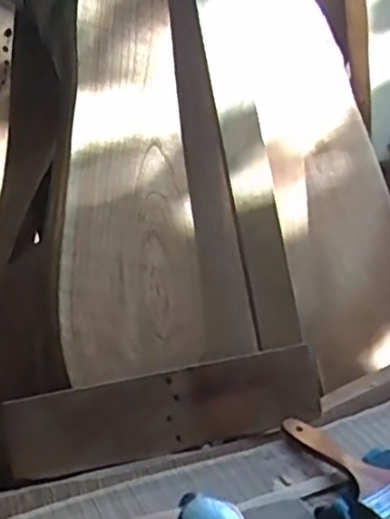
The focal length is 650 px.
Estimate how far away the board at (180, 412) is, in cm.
69.3
